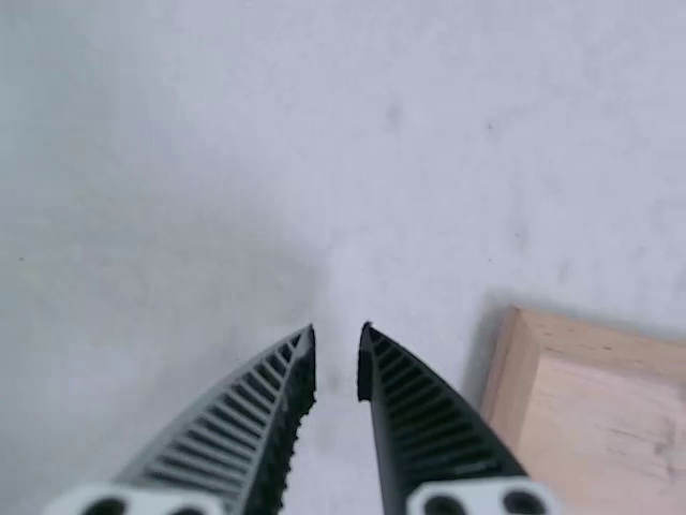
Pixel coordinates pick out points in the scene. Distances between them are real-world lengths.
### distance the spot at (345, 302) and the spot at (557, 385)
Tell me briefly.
~2.6 inches

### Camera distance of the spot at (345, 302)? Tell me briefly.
Close to 5.6 inches.

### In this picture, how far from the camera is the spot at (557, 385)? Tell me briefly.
Maybe 5.6 inches.

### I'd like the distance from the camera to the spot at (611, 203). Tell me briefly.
The depth is 5.6 inches.

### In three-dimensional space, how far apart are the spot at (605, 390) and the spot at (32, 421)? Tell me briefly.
Around 6.7 inches, point to point.

